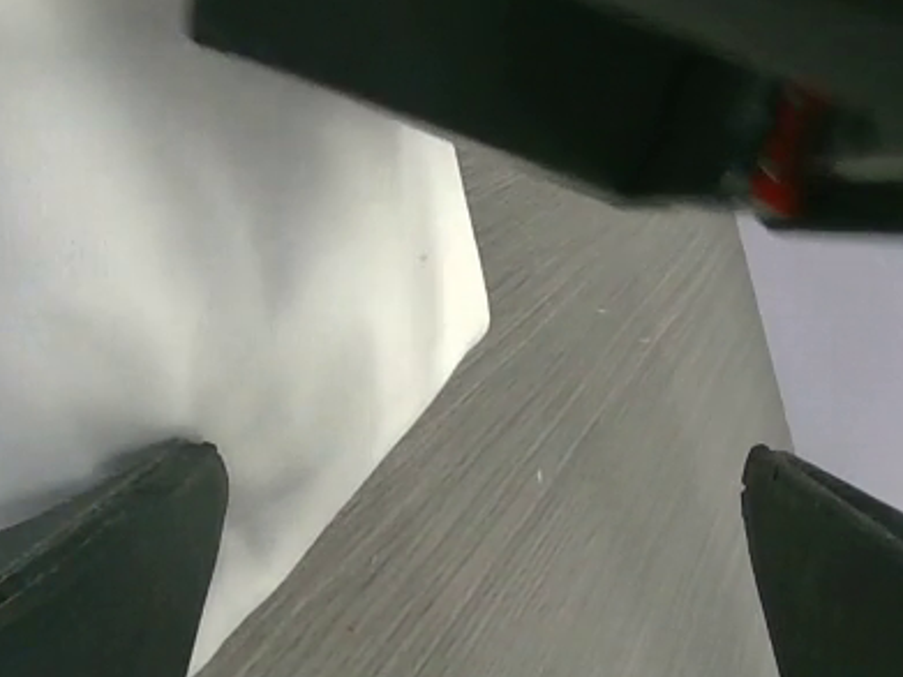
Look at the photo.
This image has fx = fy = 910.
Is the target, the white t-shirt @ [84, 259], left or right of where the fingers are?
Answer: Left
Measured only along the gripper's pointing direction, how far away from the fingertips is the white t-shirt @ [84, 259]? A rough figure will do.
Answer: 3 cm
